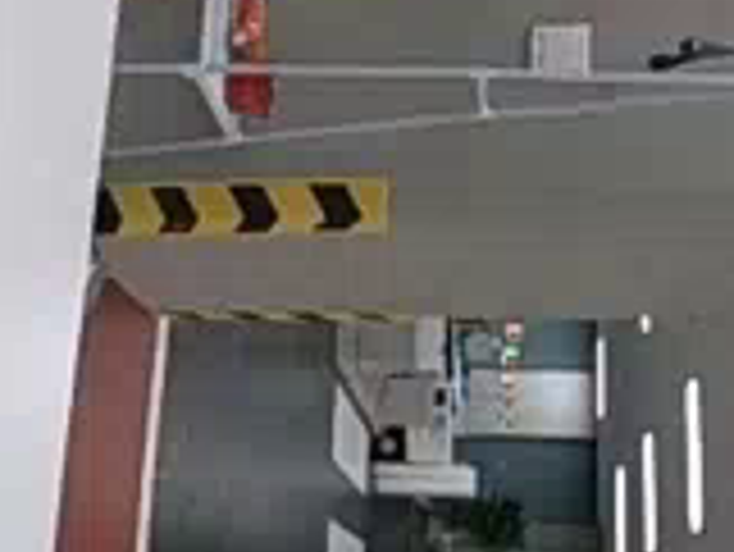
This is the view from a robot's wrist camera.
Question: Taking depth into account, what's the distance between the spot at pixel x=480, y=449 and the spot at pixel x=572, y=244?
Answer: ~41.5 ft

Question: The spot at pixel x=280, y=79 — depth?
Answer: ~7.8 ft

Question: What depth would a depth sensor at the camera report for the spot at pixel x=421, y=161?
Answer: ~7.4 ft

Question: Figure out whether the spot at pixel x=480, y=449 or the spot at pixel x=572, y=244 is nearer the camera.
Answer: the spot at pixel x=572, y=244

